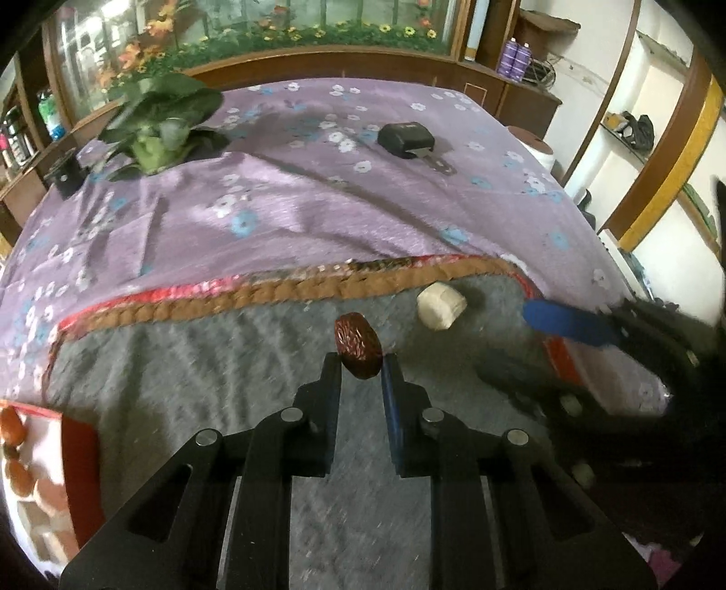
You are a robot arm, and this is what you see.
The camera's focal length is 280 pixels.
how far is the spot at [223, 405] from the red date at [357, 345] in real life
(in cm) Digits only. 8.2
Which is farther from the spot the photo was taken from, the spot at [245, 459] or the grey mat at [226, 363]? grey mat at [226, 363]
Can you tell me which is farther away, the red date at [357, 345] or the spot at [198, 184]? spot at [198, 184]
What distance separates the spot at [223, 405] from the camera? (in cm) Digits only. 12.8
Is the spot at [400, 351] at less than 40 cm from the camera? Yes
Please give distance of the spot at [245, 459] from the grey mat at [226, 363]. (in cm) Digits only. 8.5
From where the camera sits, does the spot at [524, 188] lie nearer than the spot at [125, 371]? No
The spot at [157, 406] — depth? (in cm) Digits only. 12.1
